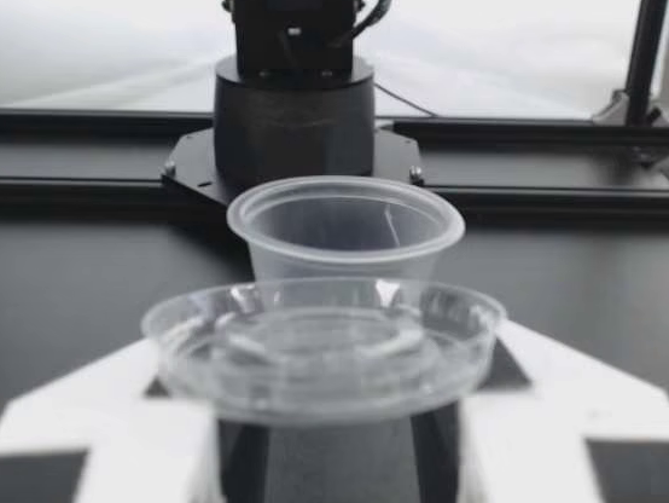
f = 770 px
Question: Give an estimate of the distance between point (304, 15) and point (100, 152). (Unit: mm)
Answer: 247 mm

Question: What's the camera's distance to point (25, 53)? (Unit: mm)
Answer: 843 mm

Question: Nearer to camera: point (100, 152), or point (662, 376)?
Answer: point (662, 376)

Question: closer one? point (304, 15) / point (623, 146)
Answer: point (304, 15)

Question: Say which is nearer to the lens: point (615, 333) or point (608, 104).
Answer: point (615, 333)

